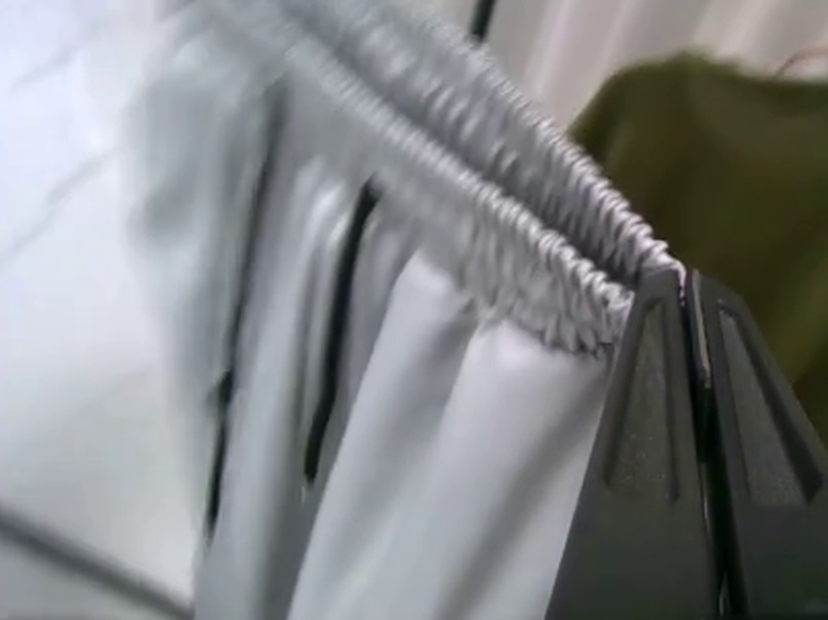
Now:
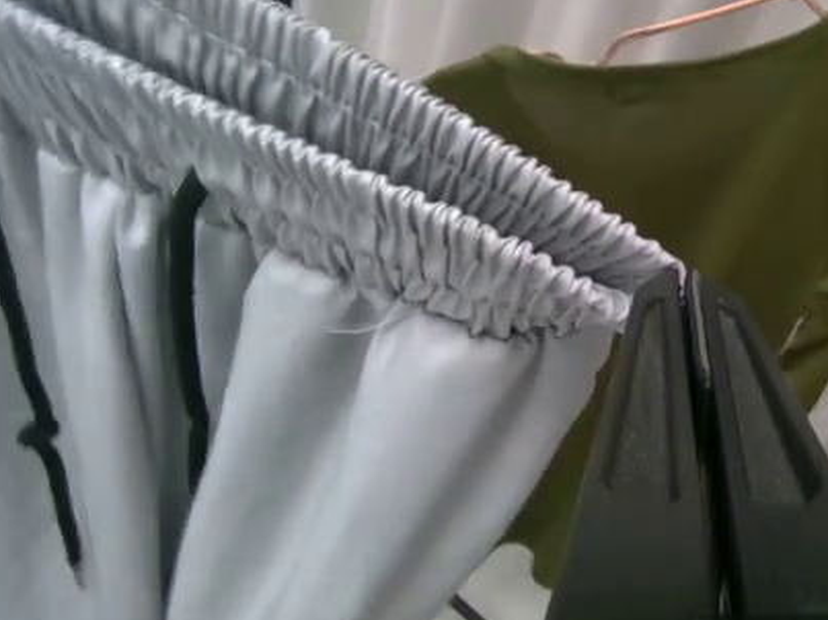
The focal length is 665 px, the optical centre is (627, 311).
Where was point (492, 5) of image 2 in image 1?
[659, 20]
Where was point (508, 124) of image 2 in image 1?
[681, 123]
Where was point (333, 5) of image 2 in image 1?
[514, 9]
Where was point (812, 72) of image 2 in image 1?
out of view
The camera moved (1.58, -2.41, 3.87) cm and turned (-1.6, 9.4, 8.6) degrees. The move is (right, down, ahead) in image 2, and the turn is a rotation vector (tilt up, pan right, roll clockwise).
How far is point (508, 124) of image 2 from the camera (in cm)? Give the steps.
In image 1: (681, 123)
Lens distortion: small
With the camera's turn undone = (681, 123) rotated by (1.6, -9.4, -8.6) degrees = (542, 104)
Shift in x = 542 − 508 = 34 px
Pixels from centre = 542 − 627 = -85 px
Depth = (focal length × move right − pixels from centre × move ahead) ÷ shift = (665 × 1.58 − (-85) × 3.87) ÷ 34 = (1050.7 − (-328.95)) ÷ 34 = 1379.65 ÷ 34 = 40.6 cm
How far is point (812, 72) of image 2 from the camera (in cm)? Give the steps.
In image 1: out of view, so can't triangulate
Depth ≈ 42.5 cm
